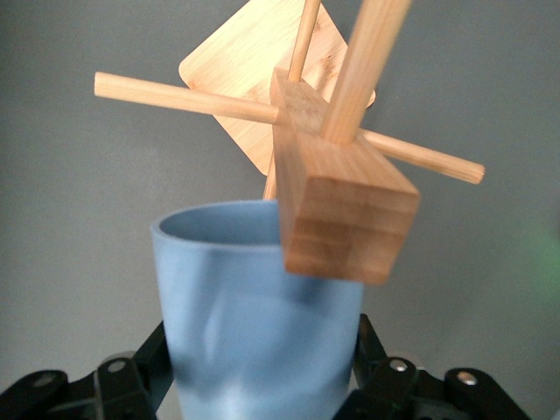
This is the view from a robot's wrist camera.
20 centimetres — is the cup near 259,325 closer than that to the camera? Return JSON.
Answer: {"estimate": true}
For this image, is pixel 278,68 less than 20 centimetres away from the camera? Return JSON.
Answer: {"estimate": false}
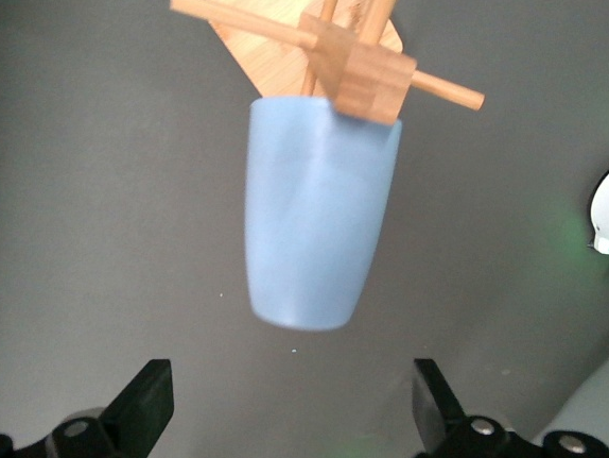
40 centimetres — is the cup near 315,222 closer than that to the camera? Return JSON.
Answer: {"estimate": true}
For this image, is pixel 159,395 less than 7.9 centimetres away from the camera? Return JSON.
Answer: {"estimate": false}
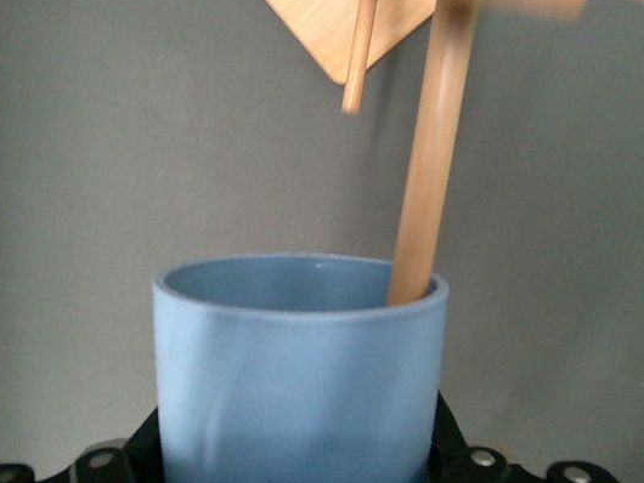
30 centimetres — is the wooden rack near 421,0 closer than that to the camera? Return JSON.
Answer: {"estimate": false}
For this image, is the cup near 299,401 less than 20 centimetres away from the camera? Return JSON.
Answer: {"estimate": true}
